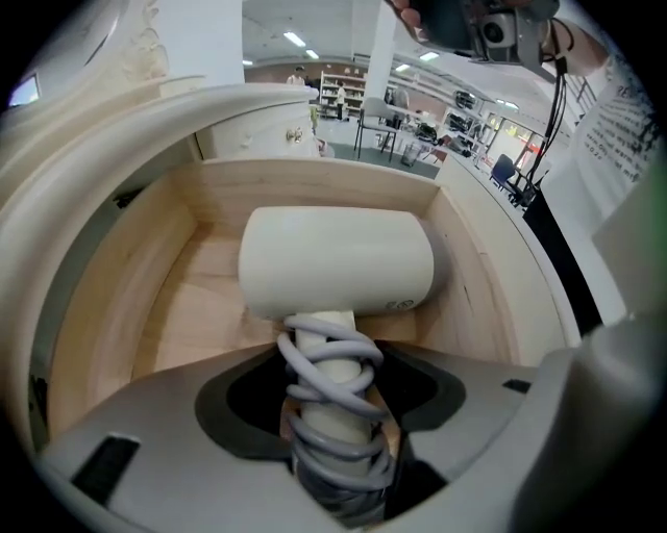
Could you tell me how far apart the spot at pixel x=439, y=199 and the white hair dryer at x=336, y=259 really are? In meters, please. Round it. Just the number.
0.10
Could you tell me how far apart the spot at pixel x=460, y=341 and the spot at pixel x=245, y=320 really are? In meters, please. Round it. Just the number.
0.15
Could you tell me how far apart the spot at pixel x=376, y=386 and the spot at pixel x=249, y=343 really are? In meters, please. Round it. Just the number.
0.09
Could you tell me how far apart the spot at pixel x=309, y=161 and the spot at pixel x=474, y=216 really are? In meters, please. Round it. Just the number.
0.12
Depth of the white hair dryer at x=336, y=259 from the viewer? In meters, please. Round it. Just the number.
0.08
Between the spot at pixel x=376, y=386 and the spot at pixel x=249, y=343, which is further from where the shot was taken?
spot at pixel x=249, y=343
